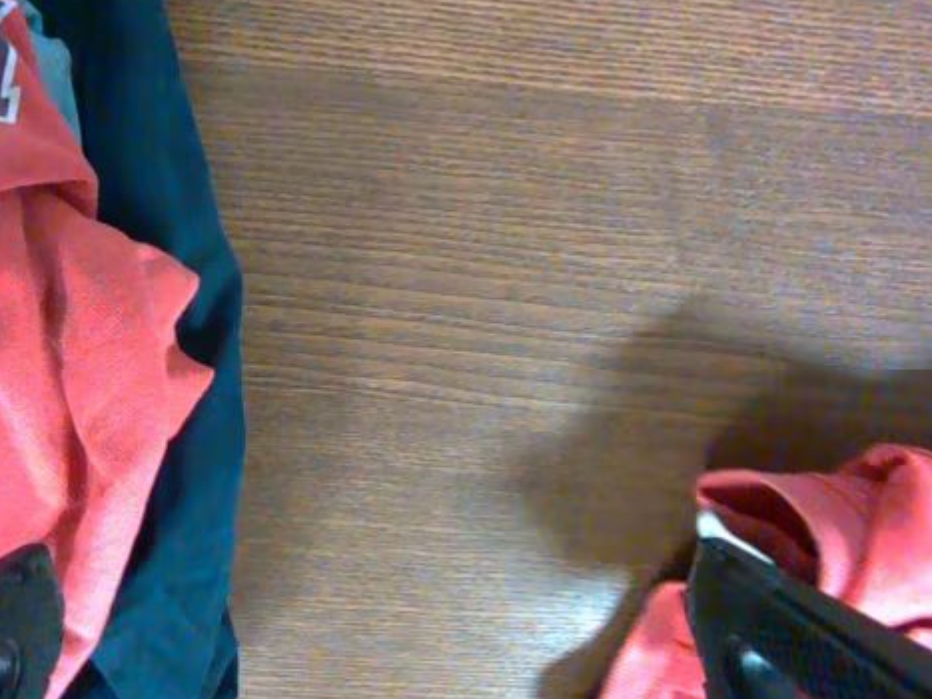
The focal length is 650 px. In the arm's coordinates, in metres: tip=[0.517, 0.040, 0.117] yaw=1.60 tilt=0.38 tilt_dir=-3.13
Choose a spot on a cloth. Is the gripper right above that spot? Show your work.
Cloth: at (889, 532)
Where the gripper would land: (373, 420)
Offset right in the picture ≈ 0.141 m
Offset up in the picture ≈ -0.022 m
Picture right, in the arm's axes = (cos(yaw), sin(yaw)) = (cos(1.60), sin(1.60)) = (-0.029, 1.000)
Picture up, in the arm's axes = (-sin(yaw), cos(yaw)) = (-1.000, -0.029)
Move = offset right × picture right + offset up × picture up = 0.141 × (-0.029, 1.000) + (-0.022) × (-1.000, -0.029) = (0.018, 0.142) m
New position = tip + move = (0.517, 0.040) + (0.018, 0.142) = (0.535, 0.182) m
Distance to move = √(0.018² + 0.142²) = 0.143 m
Lined up (within 0.02 m)? 0.143 ≥ 0.02, so no
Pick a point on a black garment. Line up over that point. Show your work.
Black garment: at (162, 664)
Where the gripper would land: (373, 420)
Offset right in the picture ≈ -0.052 m
Offset up in the picture ≈ -0.049 m
Picture right, in the arm's axes = (cos(yaw), sin(yaw)) = (cos(1.60), sin(1.60)) = (-0.029, 1.000)
Picture up, in the arm's axes = (-sin(yaw), cos(yaw)) = (-1.000, -0.029)
Move = offset right × picture right + offset up × picture up = -0.052 × (-0.029, 1.000) + (-0.049) × (-1.000, -0.029) = (0.051, -0.051) m
New position = tip + move = (0.517, 0.040) + (0.051, -0.051) = (0.568, -0.011) m
Distance to move = √(0.051² + (-0.051)²) = 0.072 m
Lined up before moving (within 0.02 m)? 0.072 ≥ 0.02, so no
